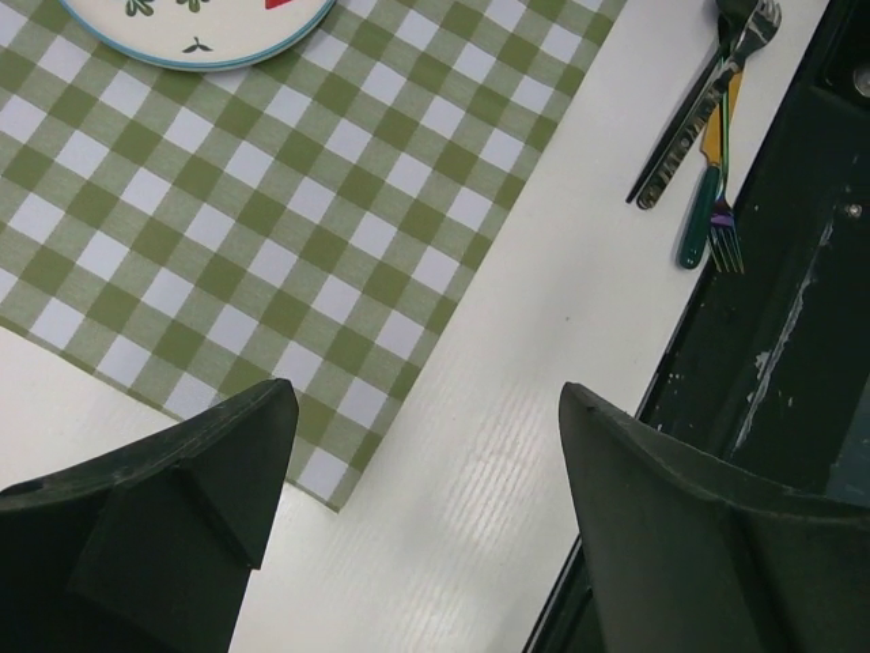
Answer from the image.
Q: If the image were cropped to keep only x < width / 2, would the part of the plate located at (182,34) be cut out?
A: No
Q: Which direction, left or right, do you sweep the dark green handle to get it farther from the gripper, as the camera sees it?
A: Right
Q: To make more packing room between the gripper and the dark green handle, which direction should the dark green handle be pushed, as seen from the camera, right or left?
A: Right
